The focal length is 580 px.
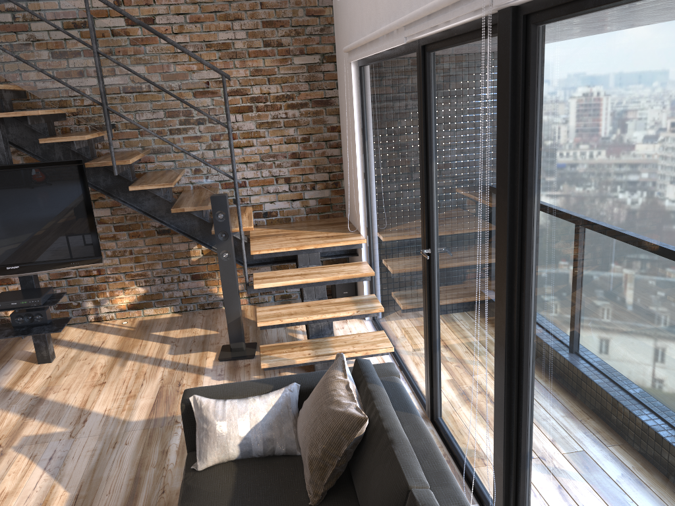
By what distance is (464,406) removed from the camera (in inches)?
111

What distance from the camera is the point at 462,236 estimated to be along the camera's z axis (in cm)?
259

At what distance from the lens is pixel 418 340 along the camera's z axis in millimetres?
3469

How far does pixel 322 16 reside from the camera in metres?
4.85

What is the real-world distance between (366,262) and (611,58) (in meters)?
3.18

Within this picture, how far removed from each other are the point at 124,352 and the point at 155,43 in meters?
2.48

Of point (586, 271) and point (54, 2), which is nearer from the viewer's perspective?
point (586, 271)

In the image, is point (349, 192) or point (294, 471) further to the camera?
point (349, 192)

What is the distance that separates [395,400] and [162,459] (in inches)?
57.6

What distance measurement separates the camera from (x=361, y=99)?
4.34m

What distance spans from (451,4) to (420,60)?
672 mm

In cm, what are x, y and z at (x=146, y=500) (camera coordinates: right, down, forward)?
(-93, 115, 283)

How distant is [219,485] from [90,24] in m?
2.98

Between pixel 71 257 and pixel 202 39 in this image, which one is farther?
pixel 202 39

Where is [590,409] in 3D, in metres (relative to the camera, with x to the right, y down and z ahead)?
(0.73, 0.43, 1.68)

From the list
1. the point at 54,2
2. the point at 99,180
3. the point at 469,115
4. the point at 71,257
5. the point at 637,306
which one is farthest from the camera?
the point at 99,180

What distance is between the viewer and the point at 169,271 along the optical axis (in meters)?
5.22

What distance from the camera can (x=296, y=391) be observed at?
8.45ft

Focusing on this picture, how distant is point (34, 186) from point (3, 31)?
38.6 inches

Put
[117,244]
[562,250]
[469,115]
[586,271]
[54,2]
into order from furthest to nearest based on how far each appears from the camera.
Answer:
[117,244] > [54,2] > [469,115] > [562,250] > [586,271]

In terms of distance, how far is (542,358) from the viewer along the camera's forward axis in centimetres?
194

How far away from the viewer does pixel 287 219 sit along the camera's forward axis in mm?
5256

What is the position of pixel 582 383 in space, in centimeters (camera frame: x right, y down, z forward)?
(72, 36, 171)
